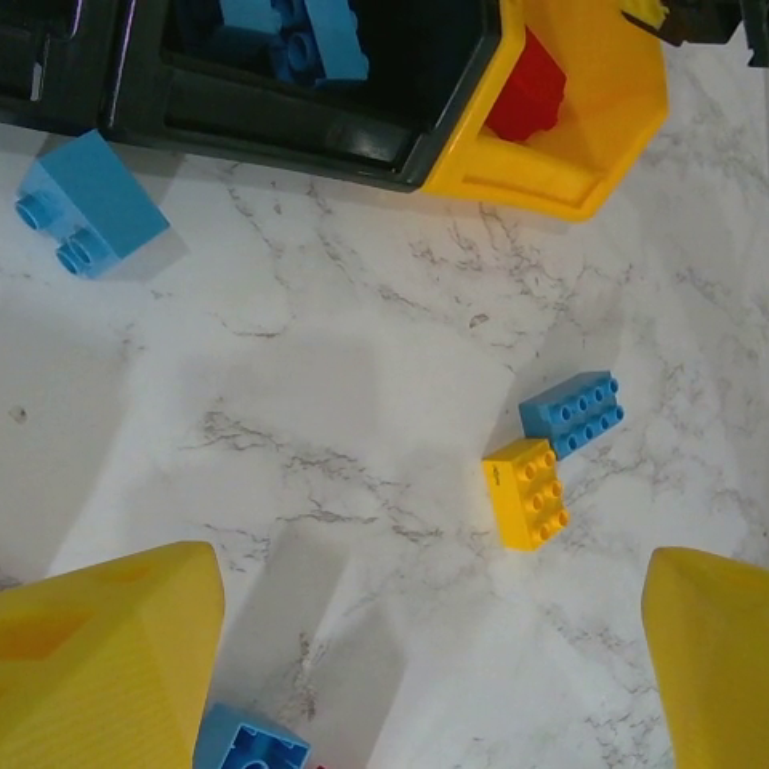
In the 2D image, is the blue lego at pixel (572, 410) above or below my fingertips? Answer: The blue lego at pixel (572, 410) appears above the fingertips in the 2D image.
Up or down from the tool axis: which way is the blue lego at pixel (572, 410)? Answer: In the gripper's frame, pointing straight at the blue lego at pixel (572, 410) requires the gripper to move down.
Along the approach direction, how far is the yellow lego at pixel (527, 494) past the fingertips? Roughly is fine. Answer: Roughly 17 centimeters ahead of the tips.
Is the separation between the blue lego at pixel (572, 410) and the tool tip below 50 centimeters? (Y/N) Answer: Y.
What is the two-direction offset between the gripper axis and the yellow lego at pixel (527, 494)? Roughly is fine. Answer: Move the gripper 4 centimeters right and 13 centimeters down.
